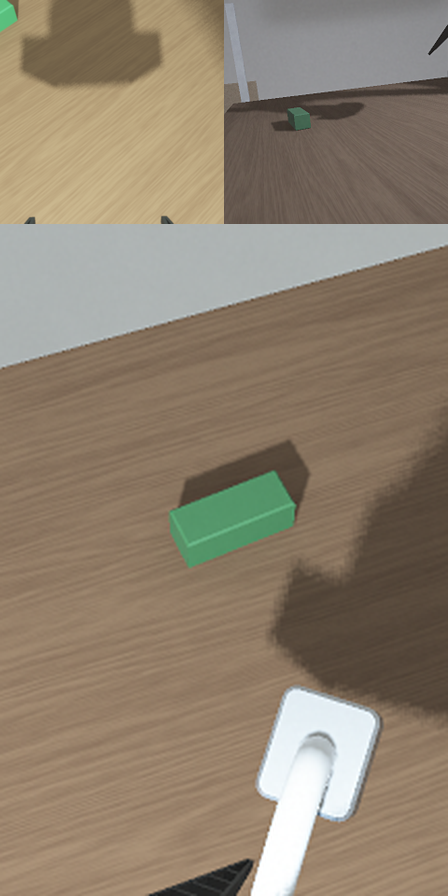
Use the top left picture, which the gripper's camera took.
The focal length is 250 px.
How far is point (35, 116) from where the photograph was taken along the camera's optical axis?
291 millimetres

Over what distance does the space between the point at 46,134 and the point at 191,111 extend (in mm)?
178

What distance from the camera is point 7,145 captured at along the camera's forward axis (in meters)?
0.274

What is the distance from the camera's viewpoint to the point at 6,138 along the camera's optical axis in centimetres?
27.7

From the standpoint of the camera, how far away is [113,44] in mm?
345

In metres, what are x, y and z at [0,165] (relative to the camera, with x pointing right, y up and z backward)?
(-0.120, -0.057, -0.265)

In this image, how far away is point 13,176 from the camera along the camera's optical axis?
262mm

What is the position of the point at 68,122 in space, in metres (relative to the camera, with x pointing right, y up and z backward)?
(-0.051, -0.012, -0.294)

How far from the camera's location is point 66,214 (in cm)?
25.5

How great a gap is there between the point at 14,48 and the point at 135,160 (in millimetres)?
208

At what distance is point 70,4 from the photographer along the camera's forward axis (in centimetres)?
36.3

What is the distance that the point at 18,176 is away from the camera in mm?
263

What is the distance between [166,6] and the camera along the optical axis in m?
0.383

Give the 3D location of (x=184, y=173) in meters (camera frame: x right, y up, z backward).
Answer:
(0.080, -0.068, -0.289)

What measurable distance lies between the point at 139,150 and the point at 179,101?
84 millimetres
